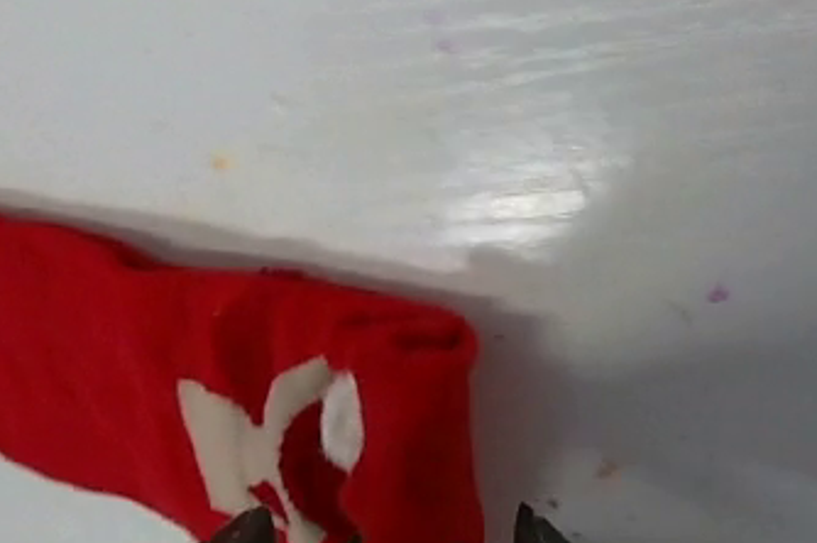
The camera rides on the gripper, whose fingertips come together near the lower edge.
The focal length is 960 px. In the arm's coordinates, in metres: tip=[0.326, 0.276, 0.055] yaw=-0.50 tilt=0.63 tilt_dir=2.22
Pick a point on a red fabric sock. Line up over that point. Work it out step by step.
Red fabric sock: at (192, 392)
Going straight down, the gripper lands at: (520, 411)
Error right in the picture: about -0.068 m
Error up in the picture: about -0.012 m
Picture right, in the arm's axes = (cos(yaw), sin(yaw)) = (cos(-0.50), sin(-0.50)) = (0.878, -0.479)
Picture up, in the arm's axes = (-sin(yaw), cos(yaw)) = (0.479, 0.878)
Move = error right * picture right + error up * picture up = -0.068 * (0.878, -0.479) + (-0.012) * (0.479, 0.878) = (-0.065, 0.022) m
Target = tip + move = (0.326, 0.276) + (-0.065, 0.022) = (0.261, 0.298) m
Length of the move = sqrt((-0.065)^2 + 0.022^2) = 0.069 m
Lined up already (within 0.02 m)? 0.069 >= 0.02, so no
